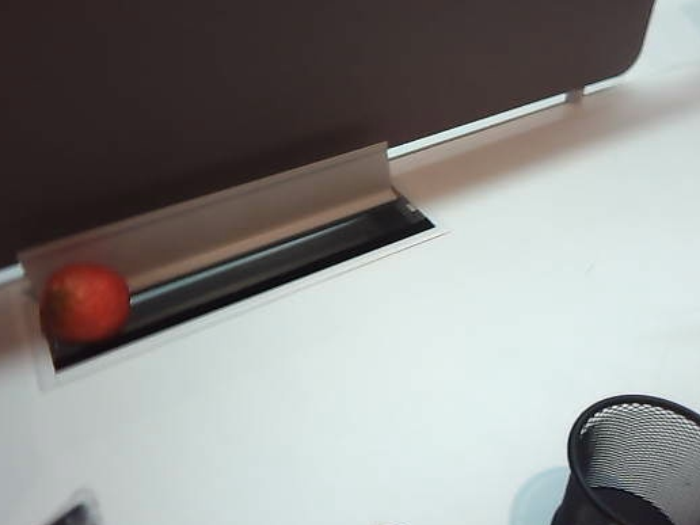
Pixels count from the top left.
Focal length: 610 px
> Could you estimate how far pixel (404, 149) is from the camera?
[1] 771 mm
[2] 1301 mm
[1] 771 mm
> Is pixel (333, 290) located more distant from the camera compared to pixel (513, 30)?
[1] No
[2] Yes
[1] No
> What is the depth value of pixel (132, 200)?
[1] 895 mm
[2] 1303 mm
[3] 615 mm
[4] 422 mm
[3] 615 mm
